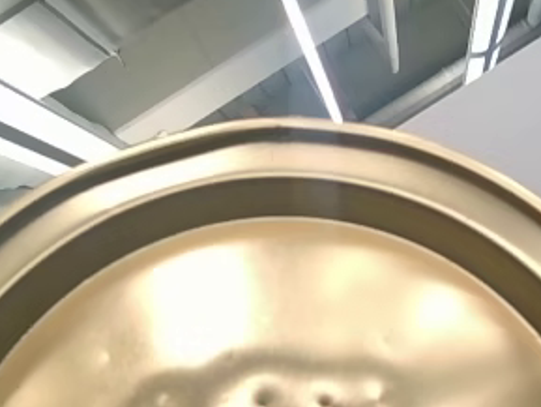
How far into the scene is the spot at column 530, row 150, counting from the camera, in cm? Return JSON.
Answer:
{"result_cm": 53.3}
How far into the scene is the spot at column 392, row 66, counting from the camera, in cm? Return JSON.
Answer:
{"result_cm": 409.9}
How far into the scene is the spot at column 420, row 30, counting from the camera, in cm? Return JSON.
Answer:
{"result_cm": 416.7}
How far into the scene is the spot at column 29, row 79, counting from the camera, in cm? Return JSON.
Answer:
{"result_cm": 292.5}
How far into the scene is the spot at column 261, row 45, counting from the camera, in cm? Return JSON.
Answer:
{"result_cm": 350.6}
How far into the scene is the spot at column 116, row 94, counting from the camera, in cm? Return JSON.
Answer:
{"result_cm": 342.3}
